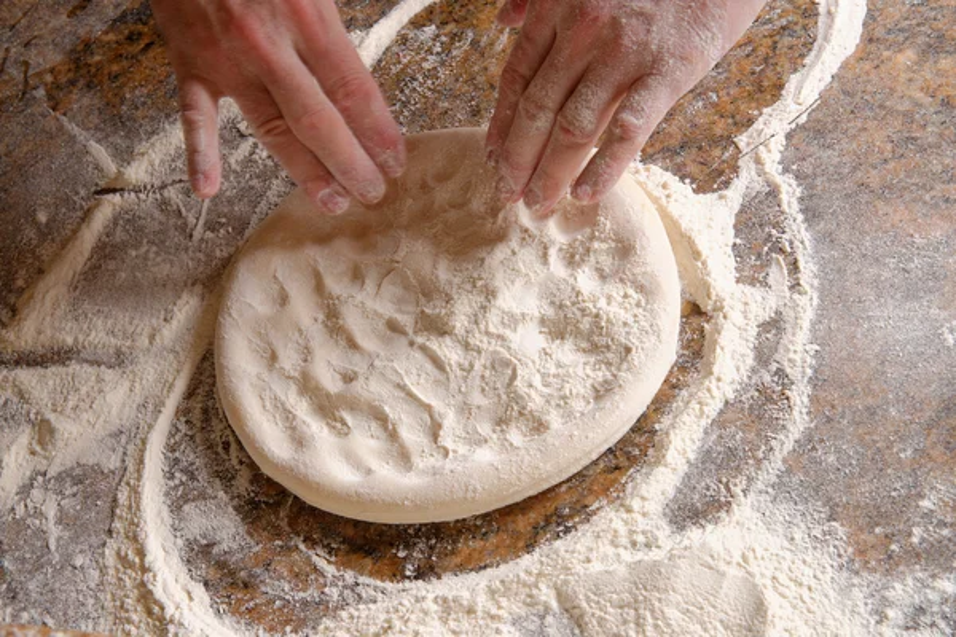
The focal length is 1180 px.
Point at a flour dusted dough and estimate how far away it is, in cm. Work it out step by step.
Position in the image: (445, 339)
Edge pixels: (219, 387), (677, 292)
Apparent span = sqrt((677 - 219)^2 + (387 - 292)^2) = 468 px
Real span: about 24.0 cm
Depth = focal length * real span / apparent span = 1180 * 24.0 / 468 = 60.5 cm
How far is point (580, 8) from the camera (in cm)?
55.6
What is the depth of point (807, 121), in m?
0.69
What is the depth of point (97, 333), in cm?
65.9
